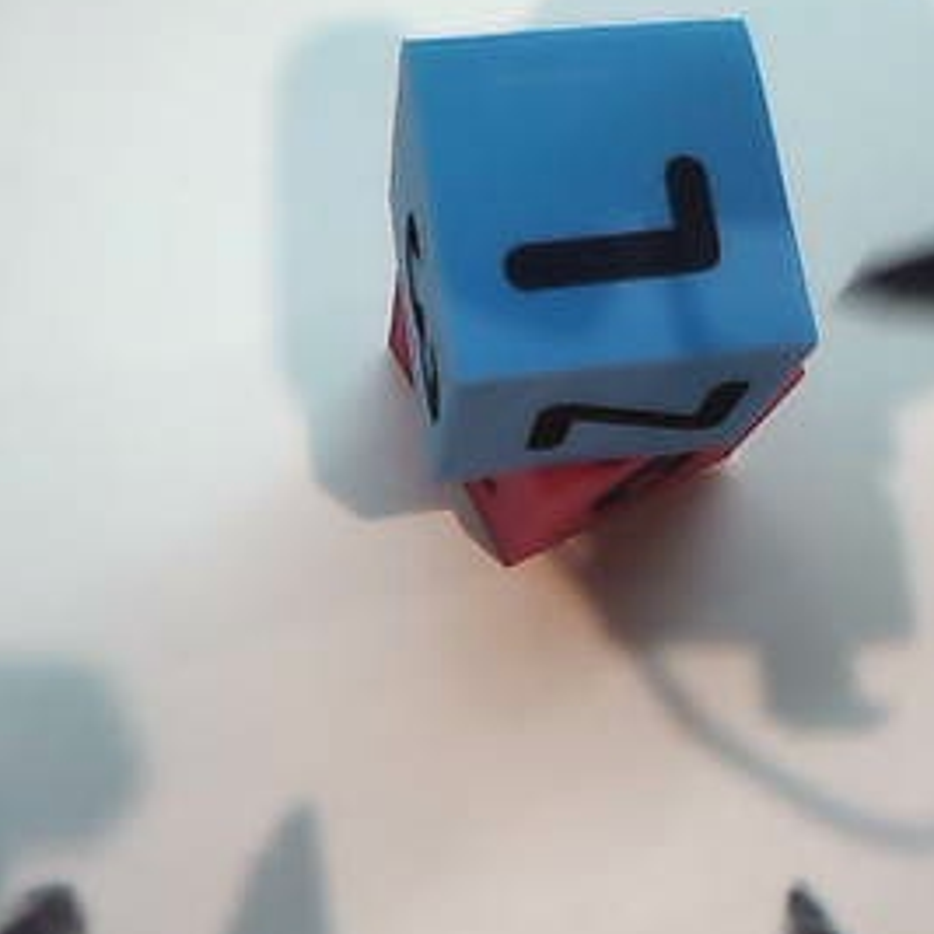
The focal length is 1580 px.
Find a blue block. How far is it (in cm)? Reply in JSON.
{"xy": [603, 295], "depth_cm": 21.2}
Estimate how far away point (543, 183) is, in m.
0.216
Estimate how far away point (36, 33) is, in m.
0.322
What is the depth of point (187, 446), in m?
0.298
